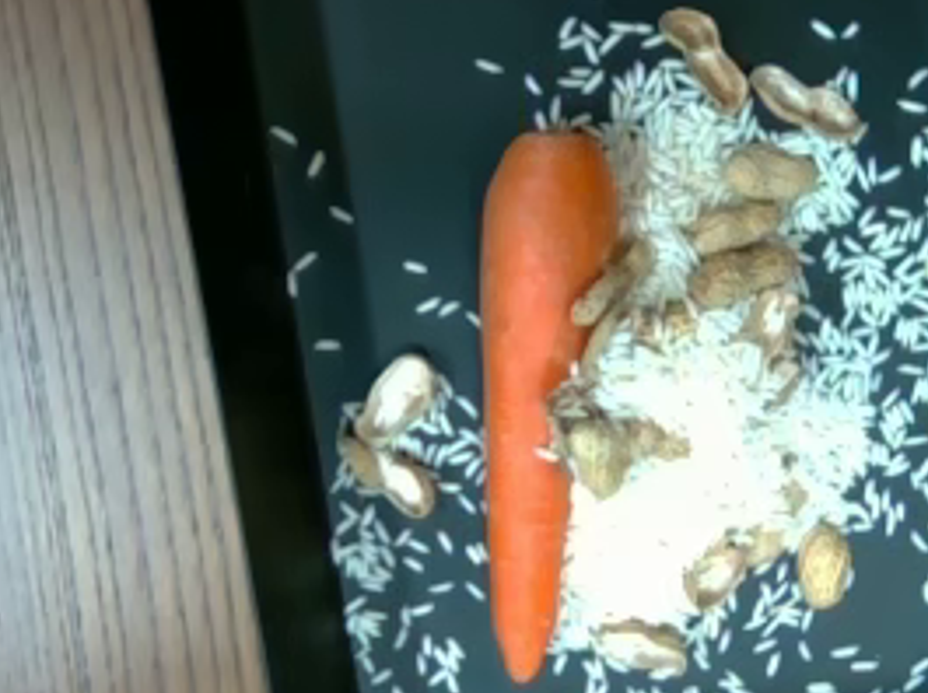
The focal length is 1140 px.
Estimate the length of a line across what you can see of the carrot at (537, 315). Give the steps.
Actual span ≈ 12.7 cm
Endpoints: (497, 643), (560, 136)
Span in the image = √((560 - 497)² + (643 - 136)²) = 511 px
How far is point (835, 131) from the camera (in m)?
0.273
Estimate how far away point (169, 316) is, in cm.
29.2
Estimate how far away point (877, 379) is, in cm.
28.2
